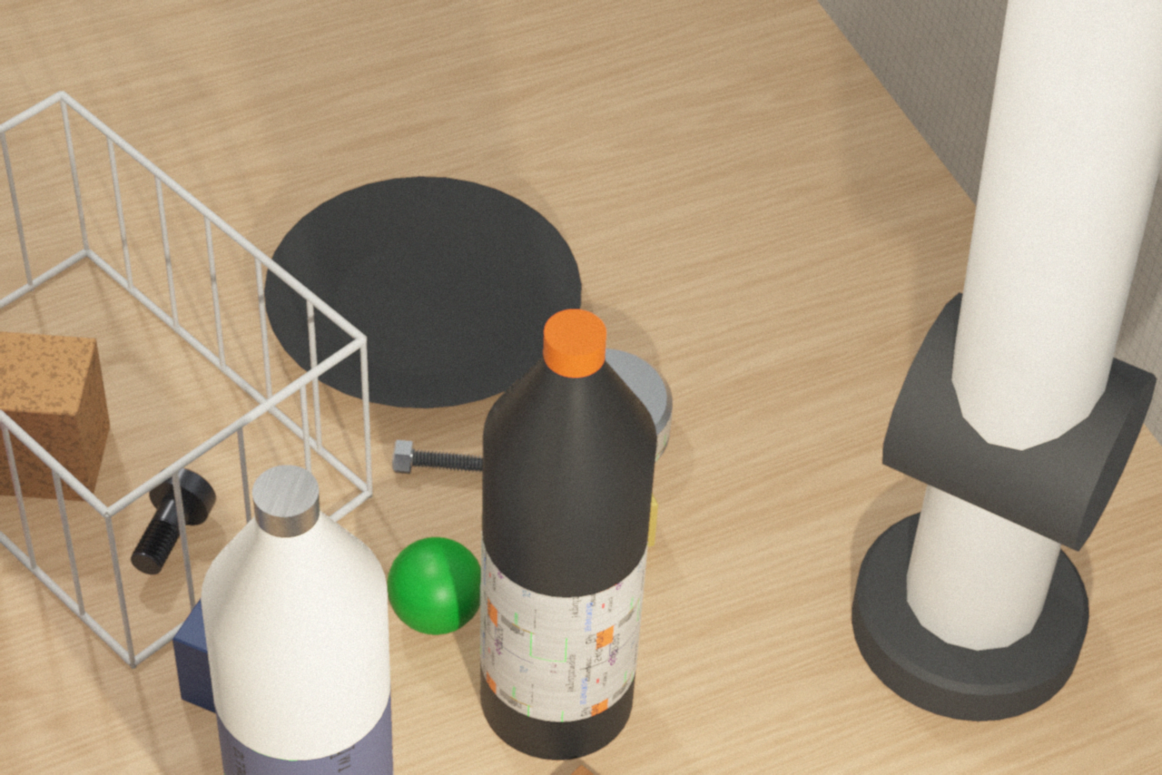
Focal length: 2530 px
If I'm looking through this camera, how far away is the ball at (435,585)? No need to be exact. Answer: 1.4m
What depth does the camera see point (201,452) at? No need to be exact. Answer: 1.4m
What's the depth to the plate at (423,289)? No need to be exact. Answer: 1.6m
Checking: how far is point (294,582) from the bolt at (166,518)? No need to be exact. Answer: 0.3m
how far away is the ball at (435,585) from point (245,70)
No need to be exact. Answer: 0.5m
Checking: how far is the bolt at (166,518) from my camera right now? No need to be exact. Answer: 1.5m
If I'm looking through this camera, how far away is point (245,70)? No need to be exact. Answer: 1.8m
